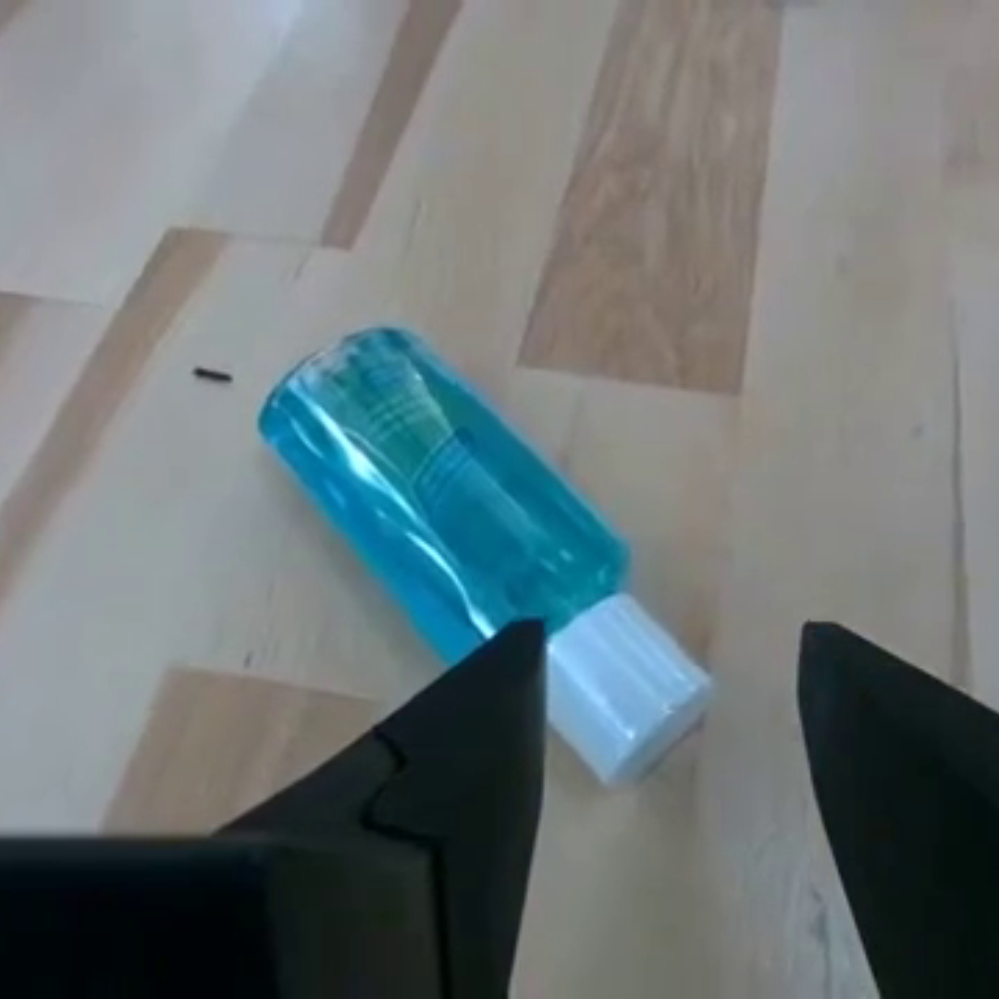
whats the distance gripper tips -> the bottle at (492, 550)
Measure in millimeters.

About 41 millimeters

